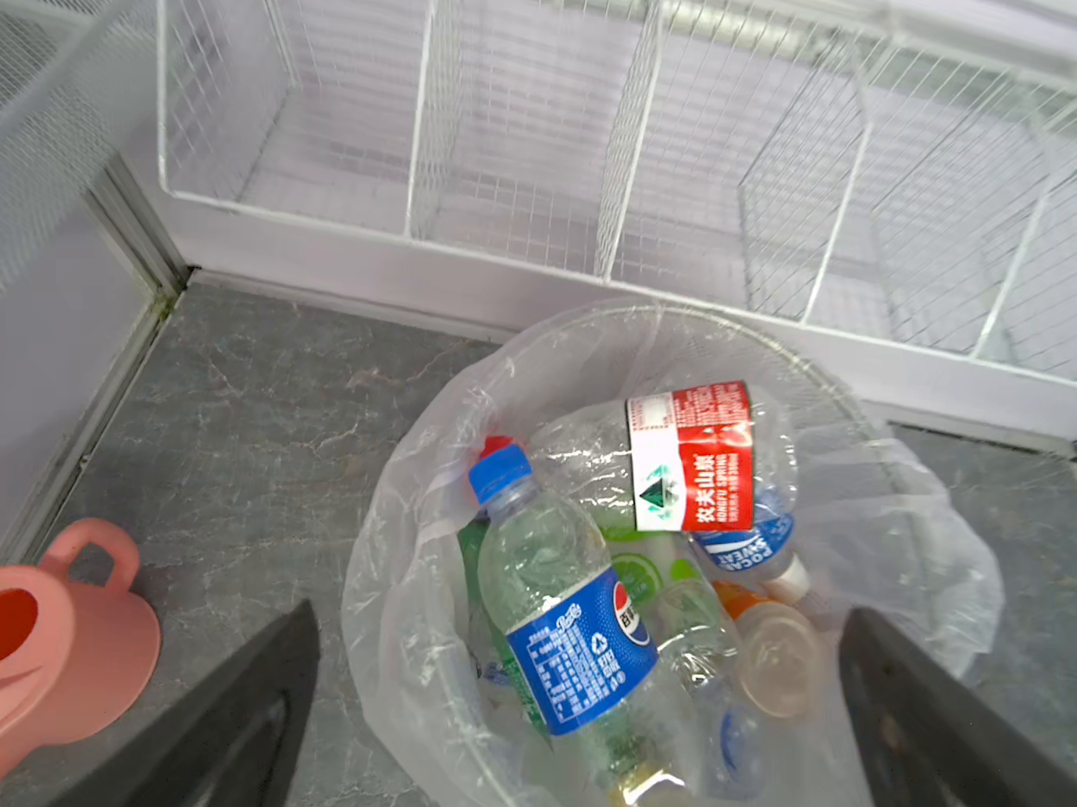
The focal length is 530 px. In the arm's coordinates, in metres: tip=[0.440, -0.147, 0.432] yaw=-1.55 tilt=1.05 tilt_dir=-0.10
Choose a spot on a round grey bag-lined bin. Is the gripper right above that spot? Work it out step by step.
Round grey bag-lined bin: pixel (892, 553)
Where the gripper would land: (461, 694)
Gap right in the picture: about 0.210 m
Gap up in the picture: about 0.057 m
Picture right, in the arm's axes = (cos(yaw), sin(yaw)) = (cos(-1.55), sin(-1.55)) = (0.021, -1.000)
Picture up, in the arm's axes = (-sin(yaw), cos(yaw)) = (1.000, 0.021)
Move = gap right * picture right + gap up * picture up = 0.210 * (0.021, -1.000) + 0.057 * (1.000, 0.021) = (0.061, -0.209) m
Target = tip + move = (0.440, -0.147) + (0.061, -0.209) = (0.501, -0.356) m
Length of the move = sqrt(0.061^2 + (-0.209)^2) = 0.218 m
Lined up (within 0.02 m)? 0.218 >= 0.02, so no
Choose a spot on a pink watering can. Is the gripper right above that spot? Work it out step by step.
Pink watering can: pixel (17, 663)
Where the gripper would land: (461, 694)
Gap right in the picture: about -0.265 m
Gap up in the picture: about 0.012 m
Picture right, in the arm's axes = (cos(yaw), sin(yaw)) = (cos(-1.55), sin(-1.55)) = (0.021, -1.000)
Picture up, in the arm's axes = (-sin(yaw), cos(yaw)) = (1.000, 0.021)
Move = gap right * picture right + gap up * picture up = -0.265 * (0.021, -1.000) + 0.012 * (1.000, 0.021) = (0.006, 0.265) m
Target = tip + move = (0.440, -0.147) + (0.006, 0.265) = (0.446, 0.118) m
Length of the move = sqrt(0.006^2 + 0.265^2) = 0.265 m
Lined up (within 0.02 m)? 0.265 >= 0.02, so no
